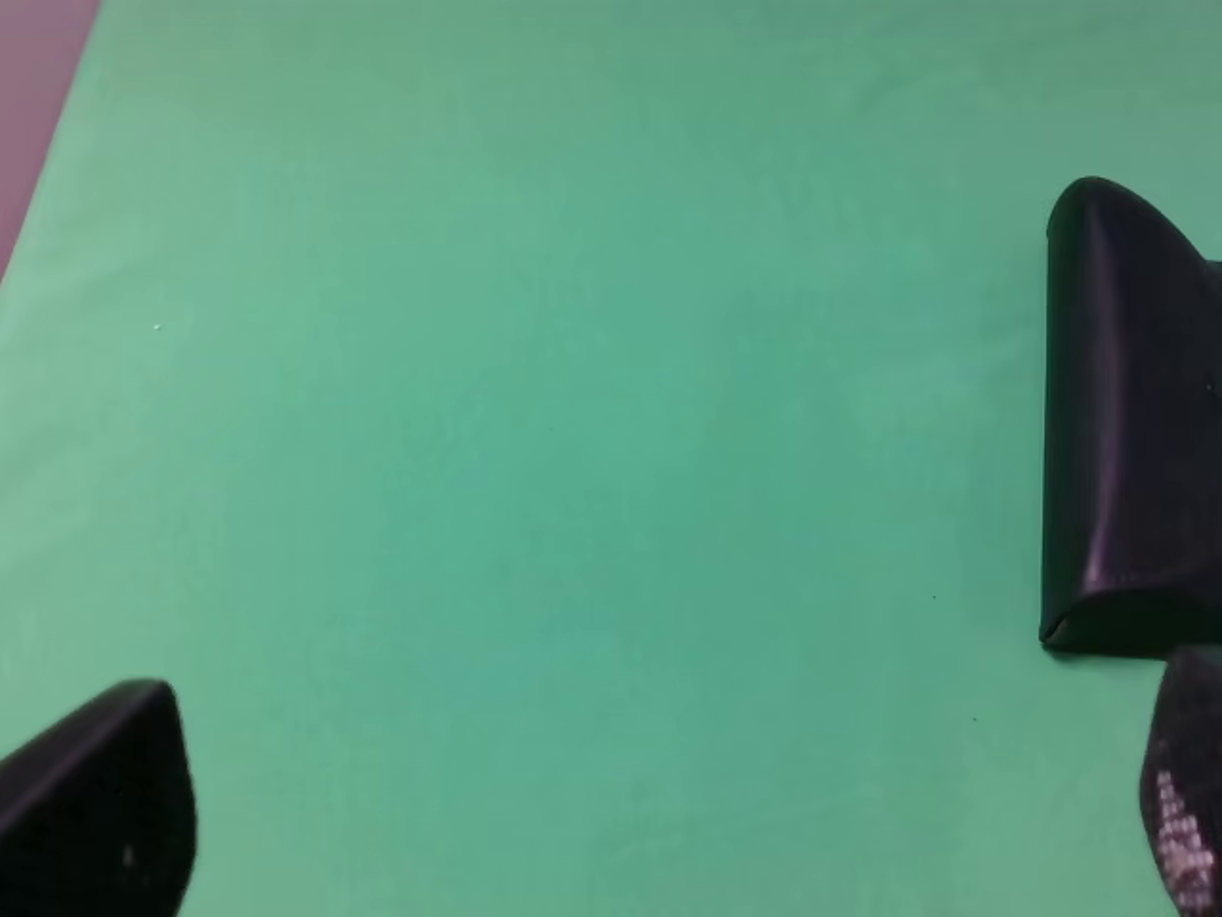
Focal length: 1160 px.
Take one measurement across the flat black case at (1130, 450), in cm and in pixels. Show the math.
Physical size ≈ 15.7 cm
Opposite edges: (1130, 191), (1130, 656)
Size in the image = 656 - 191 = 465 px
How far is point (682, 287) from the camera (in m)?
0.436
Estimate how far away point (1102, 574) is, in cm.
33.2
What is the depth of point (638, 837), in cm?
32.6
